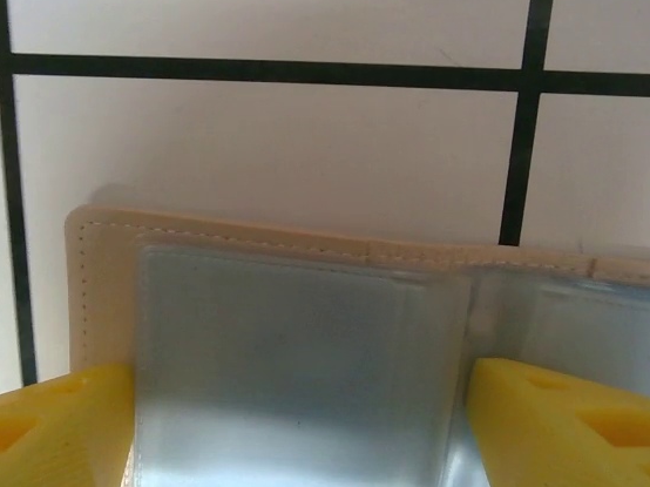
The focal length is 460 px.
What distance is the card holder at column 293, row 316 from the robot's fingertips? The gap is 17 millimetres.
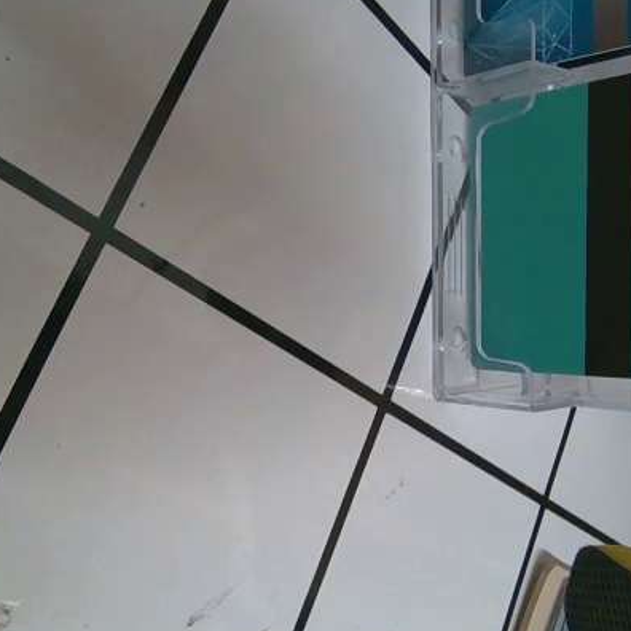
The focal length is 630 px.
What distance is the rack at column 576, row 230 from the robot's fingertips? The gap is 145 millimetres.
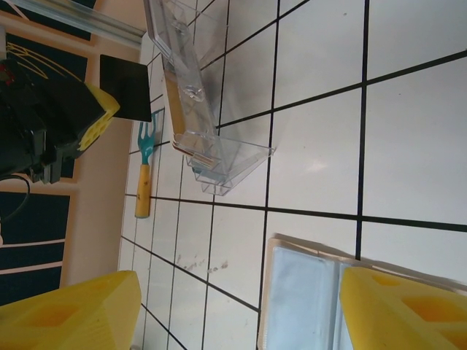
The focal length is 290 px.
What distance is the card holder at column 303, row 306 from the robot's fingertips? The gap is 161 millimetres.
